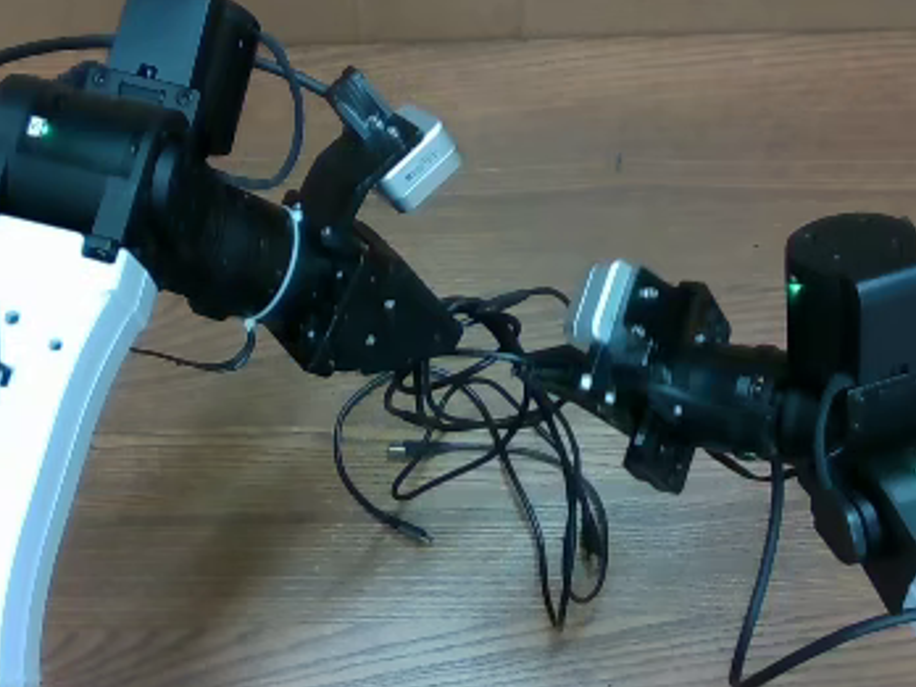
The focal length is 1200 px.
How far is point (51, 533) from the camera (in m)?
0.454
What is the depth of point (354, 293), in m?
0.552
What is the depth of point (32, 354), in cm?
43.2
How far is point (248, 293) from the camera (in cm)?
55.6
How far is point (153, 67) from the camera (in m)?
0.508
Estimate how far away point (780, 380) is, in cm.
59.8
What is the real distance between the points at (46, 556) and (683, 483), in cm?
35.3
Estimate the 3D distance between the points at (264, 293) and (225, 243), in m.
0.032
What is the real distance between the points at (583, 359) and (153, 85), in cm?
26.7
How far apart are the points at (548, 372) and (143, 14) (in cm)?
28.3
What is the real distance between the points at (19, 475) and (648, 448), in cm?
31.8
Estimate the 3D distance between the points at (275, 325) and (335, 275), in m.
0.042
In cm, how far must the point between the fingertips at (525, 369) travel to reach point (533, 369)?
1.5
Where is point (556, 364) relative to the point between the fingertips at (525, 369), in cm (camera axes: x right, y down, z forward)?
1.6, -0.1, -2.2
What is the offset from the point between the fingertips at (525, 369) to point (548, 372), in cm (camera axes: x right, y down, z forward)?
1.1, 0.3, -2.5
